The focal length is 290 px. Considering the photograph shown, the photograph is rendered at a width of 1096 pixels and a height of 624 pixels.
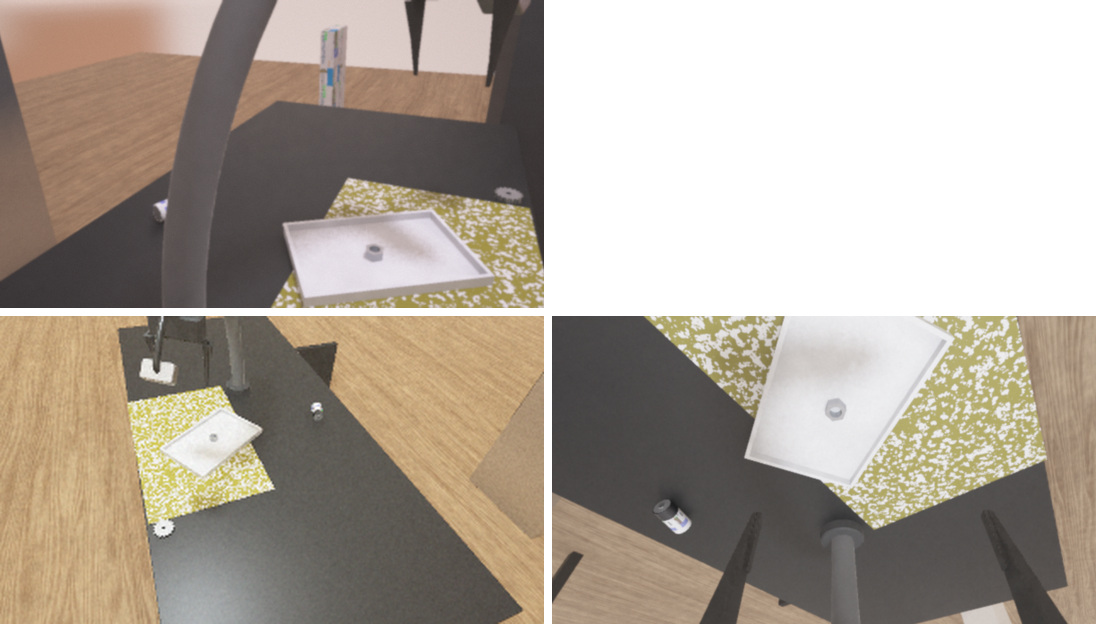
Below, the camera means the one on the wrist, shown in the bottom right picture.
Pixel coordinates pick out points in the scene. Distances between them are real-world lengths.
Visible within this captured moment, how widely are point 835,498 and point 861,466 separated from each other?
0.339 ft

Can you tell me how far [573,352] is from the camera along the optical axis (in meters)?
0.36

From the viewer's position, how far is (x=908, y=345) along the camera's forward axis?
33.7 centimetres

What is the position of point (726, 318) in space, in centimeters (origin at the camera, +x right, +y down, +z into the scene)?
(-10.3, -16.3, 32.8)

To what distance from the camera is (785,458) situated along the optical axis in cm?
46.1

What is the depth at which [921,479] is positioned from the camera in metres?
0.49

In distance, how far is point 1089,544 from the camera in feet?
6.21

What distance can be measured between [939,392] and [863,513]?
27.2 centimetres

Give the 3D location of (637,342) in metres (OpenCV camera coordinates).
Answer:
(-0.207, -0.143, 0.351)

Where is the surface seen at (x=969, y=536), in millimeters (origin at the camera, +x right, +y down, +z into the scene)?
(327, 149, 619)

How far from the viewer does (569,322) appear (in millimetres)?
339

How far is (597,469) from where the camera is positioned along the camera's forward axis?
1.605ft

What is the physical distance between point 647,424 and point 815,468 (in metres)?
0.24

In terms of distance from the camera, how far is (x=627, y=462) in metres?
0.48

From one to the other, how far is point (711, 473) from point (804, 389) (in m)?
0.22

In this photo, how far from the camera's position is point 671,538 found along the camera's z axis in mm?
623
